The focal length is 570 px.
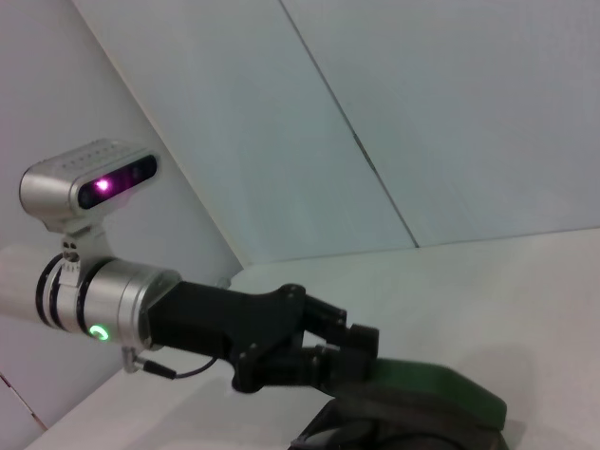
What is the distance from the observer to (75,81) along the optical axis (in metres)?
0.86

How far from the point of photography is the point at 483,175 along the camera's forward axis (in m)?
0.55

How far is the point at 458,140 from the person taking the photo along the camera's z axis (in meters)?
0.55

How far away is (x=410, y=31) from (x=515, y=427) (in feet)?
1.09

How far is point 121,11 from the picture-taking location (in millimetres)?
762

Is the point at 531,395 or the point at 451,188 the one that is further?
the point at 451,188

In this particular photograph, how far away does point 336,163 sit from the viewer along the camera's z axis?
671 millimetres

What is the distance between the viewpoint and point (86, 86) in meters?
0.87

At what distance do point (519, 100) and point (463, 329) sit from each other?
19.8 centimetres

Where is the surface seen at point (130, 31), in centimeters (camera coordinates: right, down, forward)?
(-22.6, -25.8, 77.6)

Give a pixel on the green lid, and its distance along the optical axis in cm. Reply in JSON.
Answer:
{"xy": [435, 389], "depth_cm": 33.3}

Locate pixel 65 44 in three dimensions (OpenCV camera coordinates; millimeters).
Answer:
(-344, -265, 856)

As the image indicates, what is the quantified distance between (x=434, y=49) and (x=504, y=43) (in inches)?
2.48

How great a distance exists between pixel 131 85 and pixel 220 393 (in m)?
0.49

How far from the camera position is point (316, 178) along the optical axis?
709 millimetres

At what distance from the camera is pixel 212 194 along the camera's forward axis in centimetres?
89.0

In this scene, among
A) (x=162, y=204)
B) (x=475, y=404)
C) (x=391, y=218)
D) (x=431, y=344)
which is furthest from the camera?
(x=162, y=204)

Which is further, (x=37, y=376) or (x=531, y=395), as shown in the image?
(x=37, y=376)
